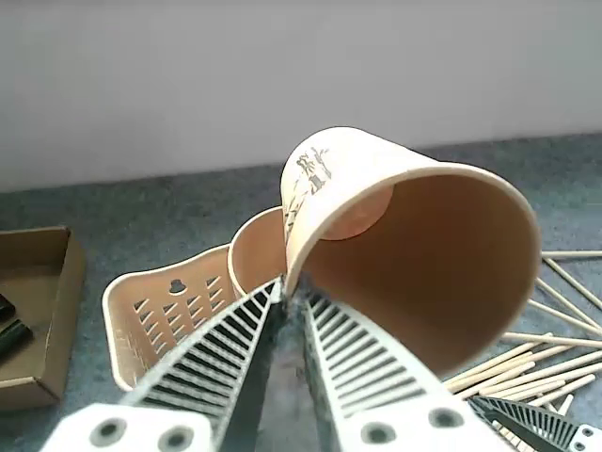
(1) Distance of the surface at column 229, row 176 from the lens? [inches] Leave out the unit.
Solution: 21.7
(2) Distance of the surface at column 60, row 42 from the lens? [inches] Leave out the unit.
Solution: 15.8
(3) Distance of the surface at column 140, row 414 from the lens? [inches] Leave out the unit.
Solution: 3.0
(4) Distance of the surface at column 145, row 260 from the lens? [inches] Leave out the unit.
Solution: 17.9
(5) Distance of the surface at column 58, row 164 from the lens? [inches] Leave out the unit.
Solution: 19.6
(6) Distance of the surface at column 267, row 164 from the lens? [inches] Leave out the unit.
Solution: 22.2
